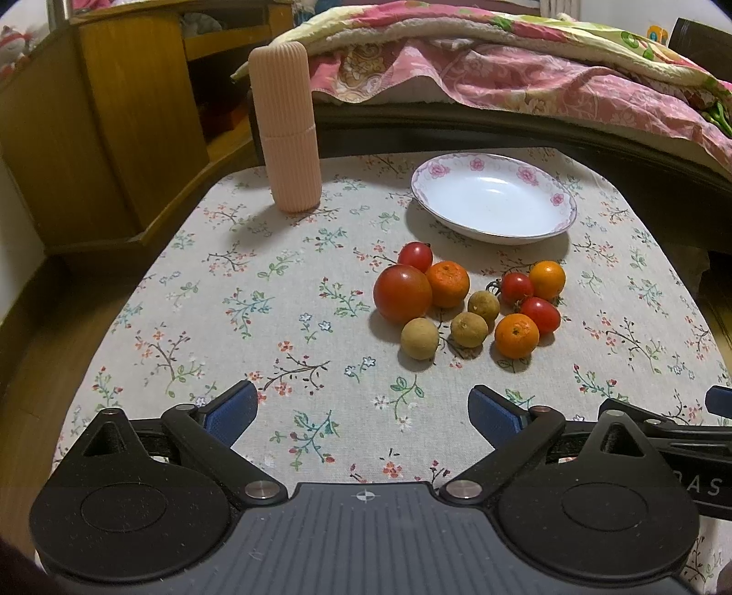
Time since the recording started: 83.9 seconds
What's the 3D distance the wooden cabinet at pixel (114, 114) to the big tomato at pixel (403, 294)? Reply in plain English.
roughly 66 centimeters
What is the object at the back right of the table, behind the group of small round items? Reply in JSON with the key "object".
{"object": "bowl"}
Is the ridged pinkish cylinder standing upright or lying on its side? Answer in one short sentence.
It is standing upright.
In this photo, does the wooden cabinet at pixel (114, 114) lie less than 80 centimeters from the point the shot was taken from?
yes
How far does the tall ribbed pink container at pixel (284, 128) lie from the point of view of this shot? Reply in plain English.
About 29 centimeters.
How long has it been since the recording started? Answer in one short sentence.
It has been 83.9 seconds since the recording started.
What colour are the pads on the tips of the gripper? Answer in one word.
Blue
How far off is the empty white dish at pixel (494, 197) from the pink quilt at pixel (525, 68)? Reply in plain English.
Somewhere around 20 centimeters.
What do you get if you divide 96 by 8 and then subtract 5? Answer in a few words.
The result is 7.
